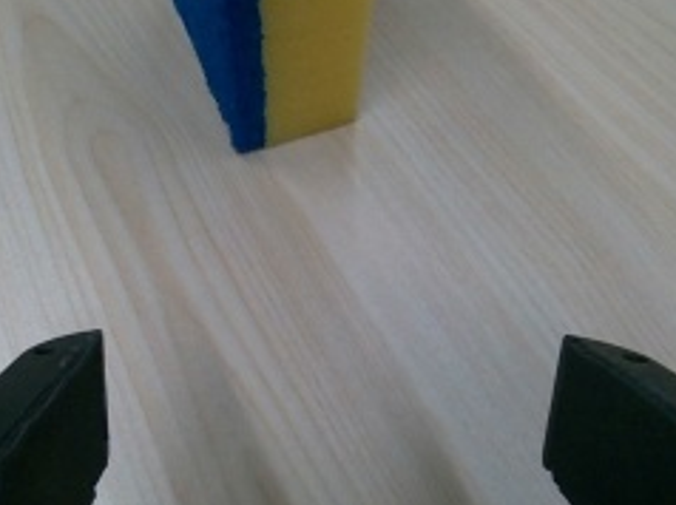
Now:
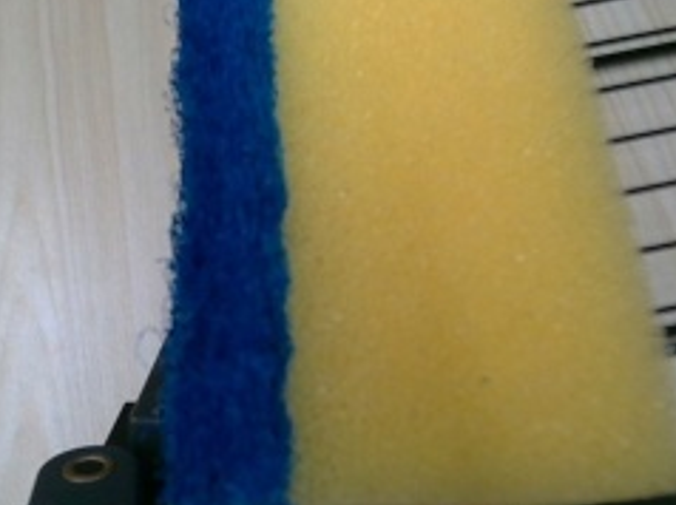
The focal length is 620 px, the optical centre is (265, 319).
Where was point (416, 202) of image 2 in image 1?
out of view
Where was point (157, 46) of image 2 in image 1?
out of view
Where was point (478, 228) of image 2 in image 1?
out of view
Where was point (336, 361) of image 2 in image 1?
out of view
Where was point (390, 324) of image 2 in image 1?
out of view
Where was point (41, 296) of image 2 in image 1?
out of view
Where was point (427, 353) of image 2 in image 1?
out of view
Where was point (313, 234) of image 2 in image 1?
out of view
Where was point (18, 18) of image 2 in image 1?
out of view
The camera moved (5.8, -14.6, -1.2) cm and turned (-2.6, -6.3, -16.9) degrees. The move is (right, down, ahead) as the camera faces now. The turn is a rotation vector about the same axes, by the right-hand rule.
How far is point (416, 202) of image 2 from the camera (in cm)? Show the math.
Same point in image 1: out of view, so can't triangulate
Depth ≈ 5.7 cm
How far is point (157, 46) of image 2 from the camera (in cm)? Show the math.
Same point in image 1: out of view, so can't triangulate
Depth ≈ 24.8 cm
